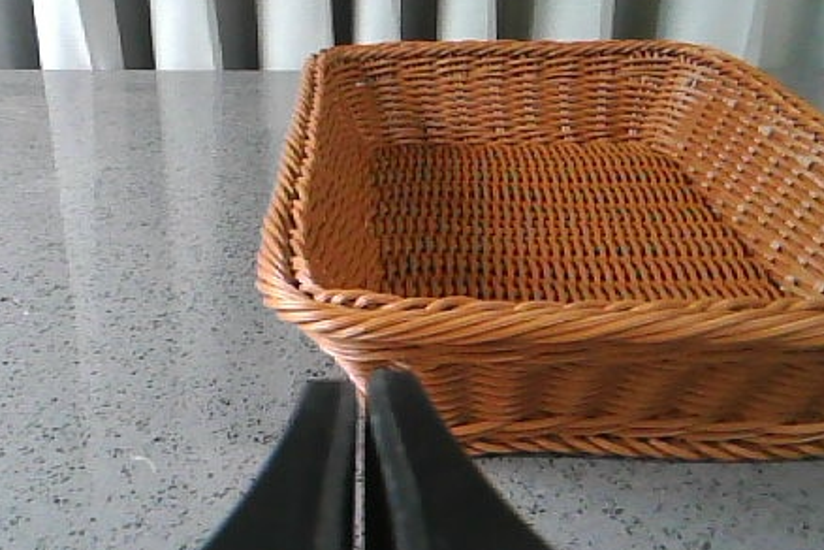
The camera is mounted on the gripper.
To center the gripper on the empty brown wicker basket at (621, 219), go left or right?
right
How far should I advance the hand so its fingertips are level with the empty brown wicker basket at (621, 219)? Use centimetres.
33.1
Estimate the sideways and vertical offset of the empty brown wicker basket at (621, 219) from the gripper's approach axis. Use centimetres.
12.6 right; 9.4 down
